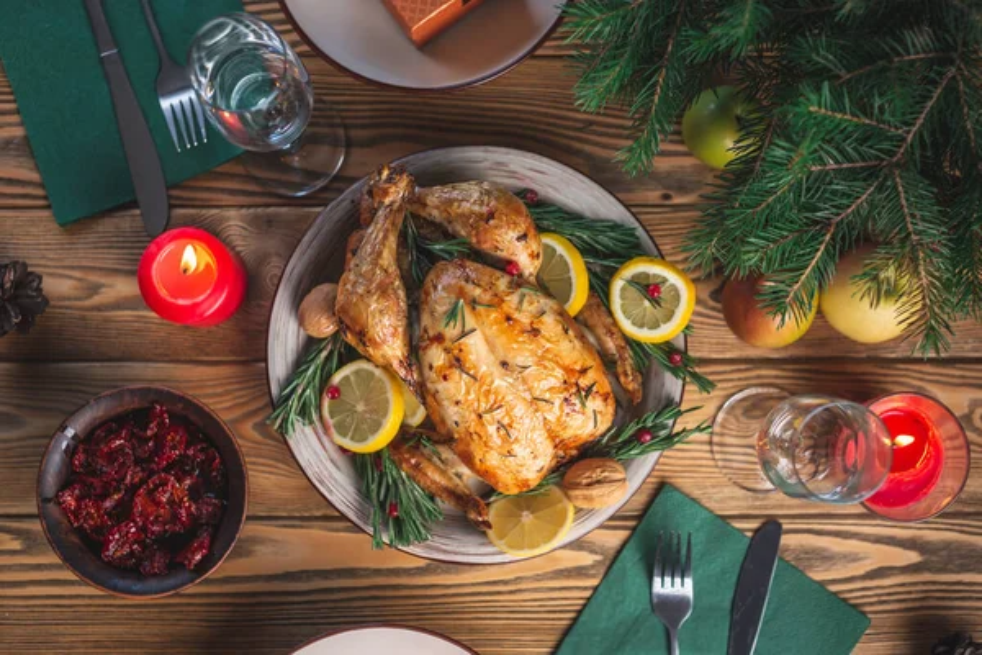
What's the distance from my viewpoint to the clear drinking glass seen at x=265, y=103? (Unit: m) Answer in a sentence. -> Along the camera's viewing axis, the clear drinking glass seen at x=265, y=103 is 0.868 m out.
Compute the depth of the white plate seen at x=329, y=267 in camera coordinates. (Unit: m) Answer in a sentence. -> From the viewpoint of this photo, the white plate seen at x=329, y=267 is 0.883 m away.
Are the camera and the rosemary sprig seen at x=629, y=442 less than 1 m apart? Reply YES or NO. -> YES
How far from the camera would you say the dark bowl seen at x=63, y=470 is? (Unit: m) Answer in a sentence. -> Seen from the camera, the dark bowl seen at x=63, y=470 lies at a depth of 0.855 m.
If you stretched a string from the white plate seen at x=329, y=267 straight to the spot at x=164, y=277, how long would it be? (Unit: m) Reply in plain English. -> Straight-line distance, the white plate seen at x=329, y=267 to the spot at x=164, y=277: 0.109 m.
